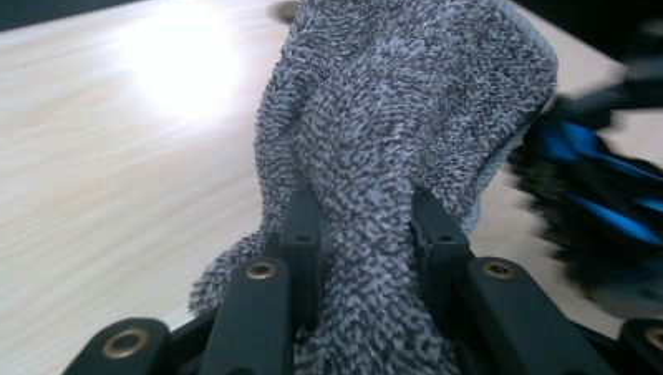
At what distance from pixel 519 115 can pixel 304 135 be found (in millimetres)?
71

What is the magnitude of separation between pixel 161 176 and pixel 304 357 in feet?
0.614

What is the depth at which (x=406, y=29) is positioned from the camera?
0.379 feet

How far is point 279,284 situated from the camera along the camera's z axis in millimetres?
68

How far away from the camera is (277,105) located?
11.4 cm

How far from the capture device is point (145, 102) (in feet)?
0.857

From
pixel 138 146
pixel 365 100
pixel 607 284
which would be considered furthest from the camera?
pixel 138 146

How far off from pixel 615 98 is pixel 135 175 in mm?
251

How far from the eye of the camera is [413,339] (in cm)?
7.5

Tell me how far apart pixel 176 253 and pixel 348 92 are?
0.488 feet

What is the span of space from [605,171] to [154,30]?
13.26 inches

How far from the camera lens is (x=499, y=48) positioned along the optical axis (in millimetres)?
119

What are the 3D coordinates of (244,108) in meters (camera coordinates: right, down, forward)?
(-0.066, -0.059, 0.271)

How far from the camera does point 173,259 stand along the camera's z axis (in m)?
0.197

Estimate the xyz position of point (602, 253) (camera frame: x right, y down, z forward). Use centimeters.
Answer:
(10.1, 2.4, 13.4)

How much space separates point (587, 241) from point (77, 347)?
0.227 metres

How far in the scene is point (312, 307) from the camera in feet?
0.254

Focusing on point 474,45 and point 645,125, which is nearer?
point 474,45

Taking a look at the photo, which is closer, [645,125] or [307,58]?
[307,58]

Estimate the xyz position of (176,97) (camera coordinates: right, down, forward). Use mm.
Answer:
(-116, -68, 268)

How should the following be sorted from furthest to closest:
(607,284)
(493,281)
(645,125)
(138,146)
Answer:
(645,125) > (138,146) > (607,284) > (493,281)

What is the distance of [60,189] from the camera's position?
8.33 inches

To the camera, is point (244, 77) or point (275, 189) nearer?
point (275, 189)
